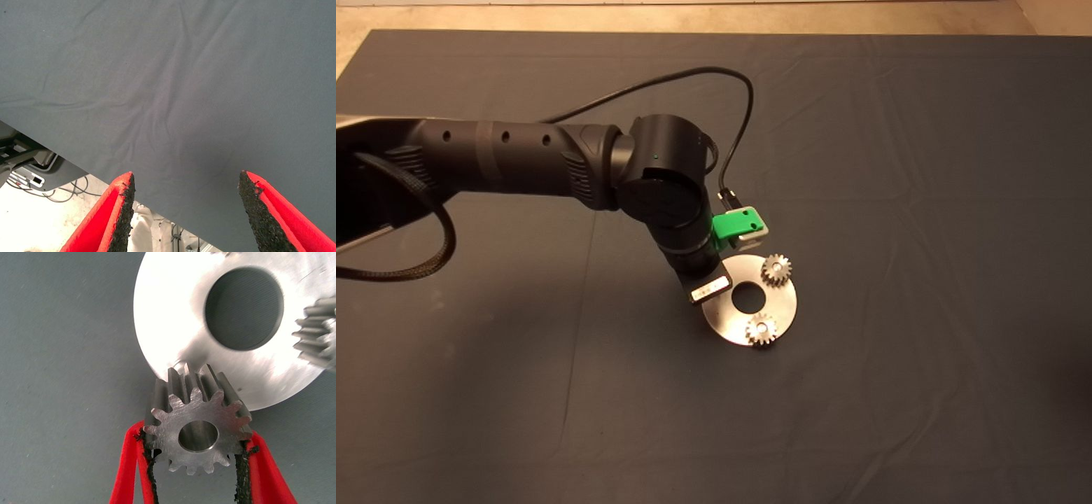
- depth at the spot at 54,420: 152 mm
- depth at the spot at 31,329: 132 mm
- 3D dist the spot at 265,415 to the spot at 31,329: 173 mm
